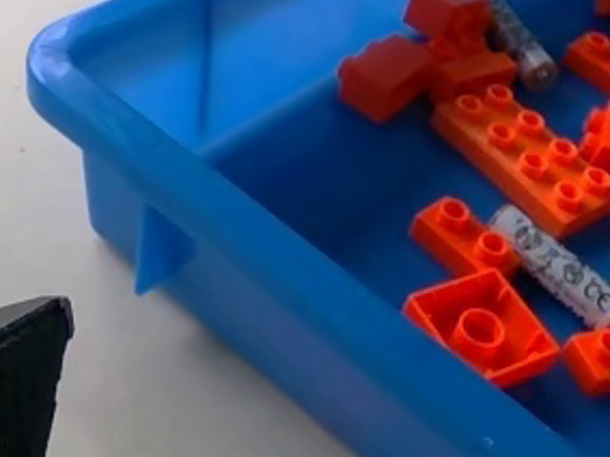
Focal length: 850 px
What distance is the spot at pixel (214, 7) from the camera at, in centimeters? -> The depth is 22.1 centimeters.
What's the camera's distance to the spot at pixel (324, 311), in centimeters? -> Roughly 15.4 centimeters.
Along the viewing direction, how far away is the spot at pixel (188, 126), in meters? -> Looks like 0.239 meters.
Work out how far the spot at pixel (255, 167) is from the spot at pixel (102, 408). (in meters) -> Close to 0.091 meters.
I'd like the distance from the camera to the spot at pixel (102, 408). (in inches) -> Around 7.6 inches.
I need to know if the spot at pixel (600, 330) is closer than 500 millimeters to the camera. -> yes
